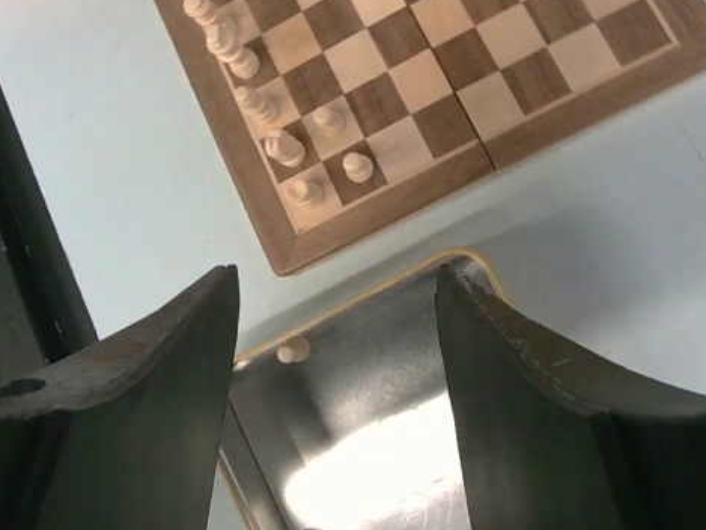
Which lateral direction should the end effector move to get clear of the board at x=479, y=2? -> Left.
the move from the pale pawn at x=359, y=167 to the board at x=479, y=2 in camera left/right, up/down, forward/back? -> Right: 2.8 in, then up: 3.9 in, then forward: 0.3 in.
